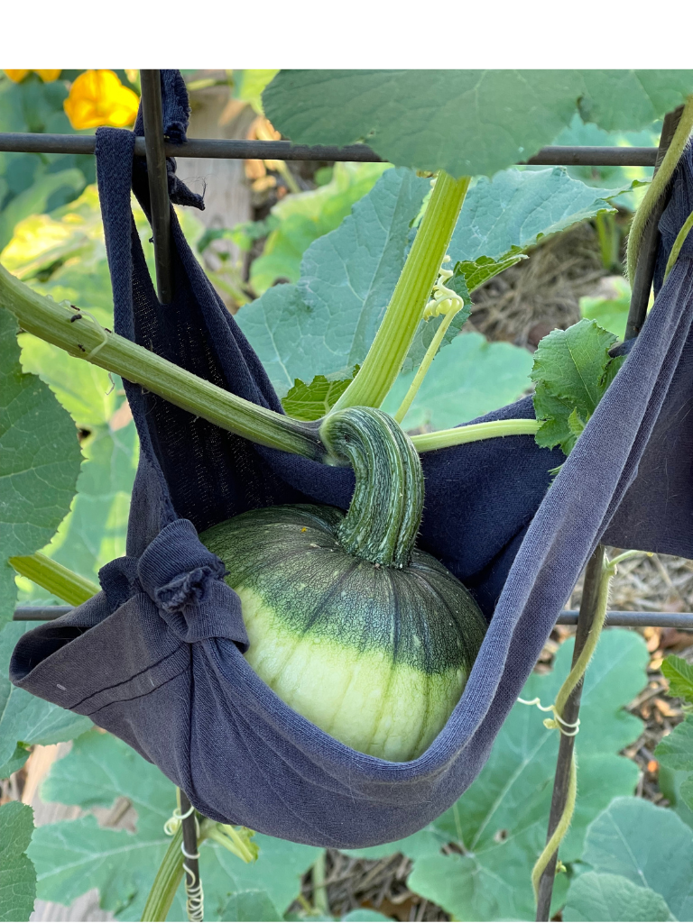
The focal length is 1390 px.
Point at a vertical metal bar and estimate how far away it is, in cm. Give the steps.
Pixel: (597, 561)
Endpoints: (541, 920), (675, 112)
Size in the image = √((675 - 541)² + (920 - 112)²) = 819 px
True size ≈ 40.2 cm
Depth = focal length · true size / size in the image = 1390 · 40.2 / 819 = 68.2 cm
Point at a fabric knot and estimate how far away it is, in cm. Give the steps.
Pixel: (188, 588)
Endpoints: (158, 605), (224, 567)
Size in the image = √((224 - 158)² + (605 - 567)²) = 76 px
True size ≈ 3.0 cm
Depth = focal length · true size / size in the image = 1390 · 3.0 / 76 = 54.9 cm
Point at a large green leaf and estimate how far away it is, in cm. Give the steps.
Pixel: (337, 288)
Endpoints: (272, 380), (418, 178)
Size in the image = √((418 - 272)² + (380 - 178)²) = 249 px
True size ≈ 14.2 cm
Depth = focal length · true size / size in the image = 1390 · 14.2 / 249 = 79.3 cm
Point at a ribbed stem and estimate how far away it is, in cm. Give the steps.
Pixel: (377, 485)
Endpoints: (362, 407), (393, 566)
Size in the image = √((393 - 362)² + (566 - 407)²) = 162 px
True size ≈ 6.9 cm
Depth = focal length · true size / size in the image = 1390 · 6.9 / 162 = 59.2 cm
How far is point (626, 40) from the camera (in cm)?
50.1
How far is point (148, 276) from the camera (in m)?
0.610
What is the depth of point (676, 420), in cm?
62.9
